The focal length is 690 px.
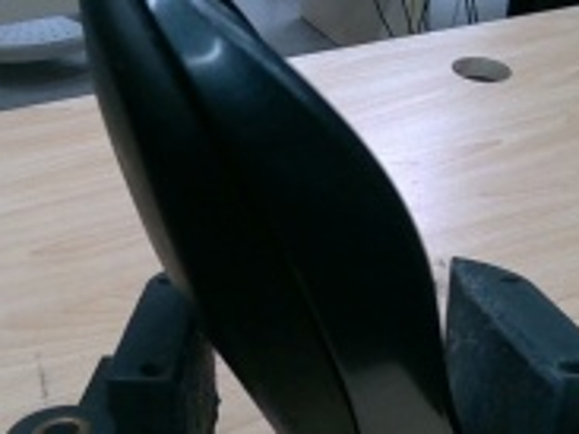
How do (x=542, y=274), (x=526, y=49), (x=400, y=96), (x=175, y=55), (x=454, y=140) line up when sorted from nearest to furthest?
(x=175, y=55), (x=542, y=274), (x=454, y=140), (x=400, y=96), (x=526, y=49)

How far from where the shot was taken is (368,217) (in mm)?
72

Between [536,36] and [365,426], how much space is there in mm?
648

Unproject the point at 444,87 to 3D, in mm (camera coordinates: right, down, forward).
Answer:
(124, -103, 569)

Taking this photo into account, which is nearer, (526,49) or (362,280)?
(362,280)

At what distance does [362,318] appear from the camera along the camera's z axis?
75mm

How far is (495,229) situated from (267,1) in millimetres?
2149

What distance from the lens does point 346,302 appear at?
0.242 ft

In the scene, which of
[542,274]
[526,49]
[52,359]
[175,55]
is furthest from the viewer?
[526,49]

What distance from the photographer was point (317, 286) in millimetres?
73

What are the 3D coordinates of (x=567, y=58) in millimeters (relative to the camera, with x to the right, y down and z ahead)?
(241, -136, 621)

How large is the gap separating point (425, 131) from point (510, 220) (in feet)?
0.36

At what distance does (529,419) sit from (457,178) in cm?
39.5

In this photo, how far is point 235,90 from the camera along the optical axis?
0.07 meters

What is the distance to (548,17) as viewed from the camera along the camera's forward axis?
2.297ft

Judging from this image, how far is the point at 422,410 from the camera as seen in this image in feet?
0.27

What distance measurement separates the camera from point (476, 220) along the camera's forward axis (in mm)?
422

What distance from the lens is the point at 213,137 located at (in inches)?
2.64

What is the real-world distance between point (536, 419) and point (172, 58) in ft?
0.18

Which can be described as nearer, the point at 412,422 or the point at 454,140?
the point at 412,422

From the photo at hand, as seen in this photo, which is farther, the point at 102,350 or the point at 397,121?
the point at 397,121

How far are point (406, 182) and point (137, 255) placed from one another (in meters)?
0.18

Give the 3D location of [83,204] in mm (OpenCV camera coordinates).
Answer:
(-128, -8, 424)
